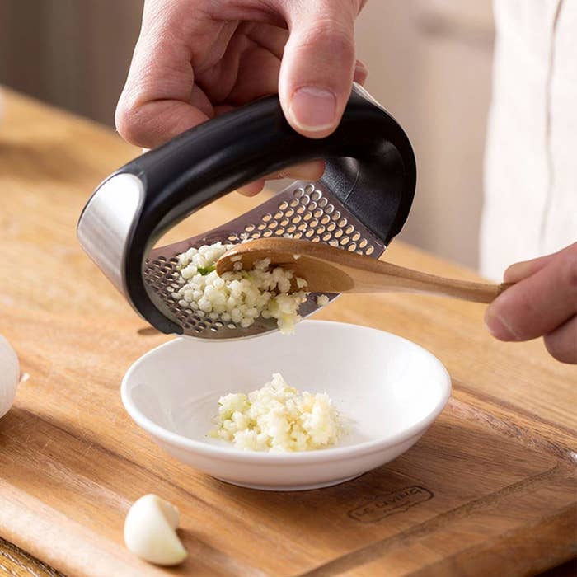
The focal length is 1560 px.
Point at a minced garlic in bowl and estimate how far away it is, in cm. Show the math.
Position in the image: (277, 419)
Opposite edges: (216, 417), (340, 420)
Size in the image = sqrt((340 - 216)**2 + (420 - 417)**2) = 124 px
Real size ~ 4.1 cm
Depth = focal length * real size / size in the image = 1560 * 4.1 / 124 = 51.6 cm
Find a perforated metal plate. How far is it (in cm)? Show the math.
Position in the image: (253, 224)
Opposite edges: (154, 303), (347, 211)
Size in the image = sqrt((347 - 154)**2 + (303 - 211)**2) = 214 px
Real size ~ 7.5 cm
Depth = focal length * real size / size in the image = 1560 * 7.5 / 214 = 54.7 cm
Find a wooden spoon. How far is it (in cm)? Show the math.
Position in the image: (349, 270)
Opposite edges: (228, 250), (500, 293)
Size in the image = sqrt((500 - 228)**2 + (293 - 250)**2) = 275 px
Real size ~ 9.1 cm
Depth = focal length * real size / size in the image = 1560 * 9.1 / 275 = 51.6 cm
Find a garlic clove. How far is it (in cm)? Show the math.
Position in the image: (154, 531)
Opposite edges: (139, 499), (169, 565)
Size in the image = sqrt((169 - 139)**2 + (565 - 499)**2) = 72 px
Real size ~ 2.2 cm
Depth = focal length * real size / size in the image = 1560 * 2.2 / 72 = 47.7 cm
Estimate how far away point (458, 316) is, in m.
0.663
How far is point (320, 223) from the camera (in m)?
0.551
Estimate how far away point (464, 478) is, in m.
0.520
